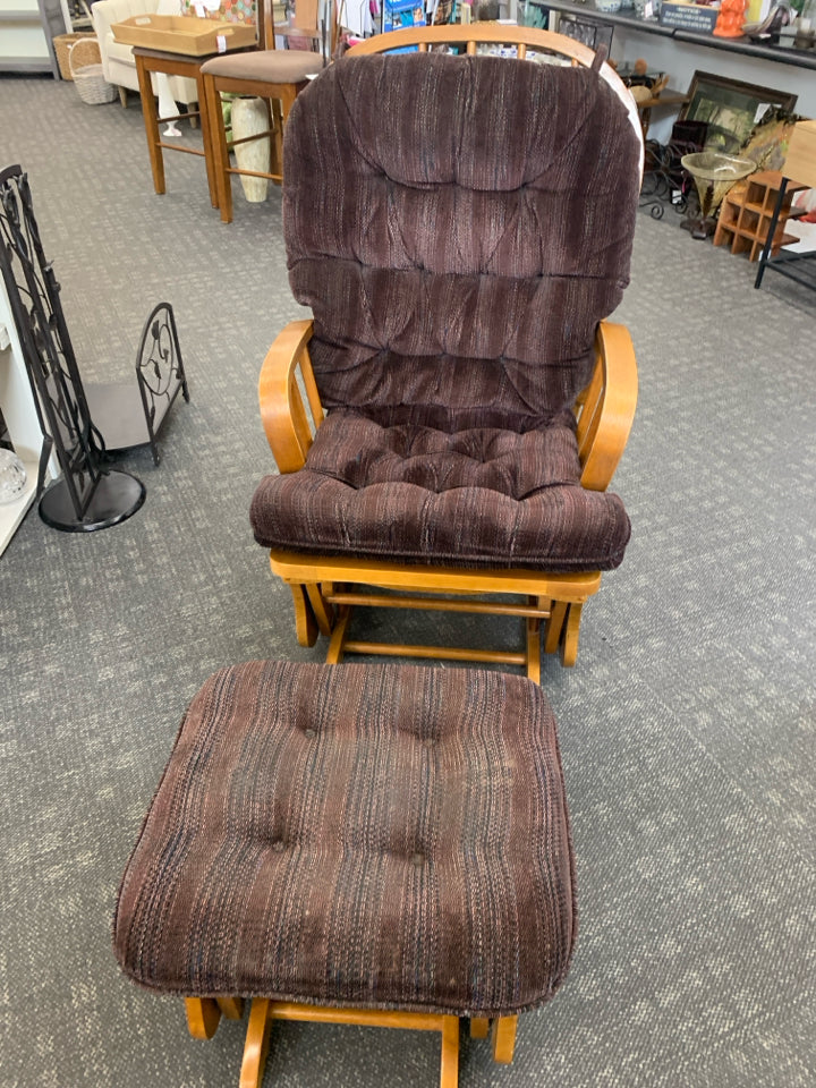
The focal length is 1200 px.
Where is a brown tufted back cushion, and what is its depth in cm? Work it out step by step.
Location: (458, 234)
Opposite edges: (444, 427), (468, 57)
Apparent span = √((468 − 444)² + (427 − 57)²) = 371 px
True span ≈ 64.7 cm
Distance from the camera = focal length × true span ÷ apparent span = 1200 × 64.7 ÷ 371 = 209.3 cm
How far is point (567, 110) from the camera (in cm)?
201.9
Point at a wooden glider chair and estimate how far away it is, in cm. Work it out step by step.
Location: (455, 338)
Opposite edges: (427, 655), (477, 25)
Apparent span = √((477 − 427)² + (655 − 25)²) = 632 px
True span ≈ 108.3 cm
Distance from the camera = focal length × true span ÷ apparent span = 1200 × 108.3 ÷ 632 = 205.6 cm
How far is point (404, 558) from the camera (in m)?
1.89
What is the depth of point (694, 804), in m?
1.91
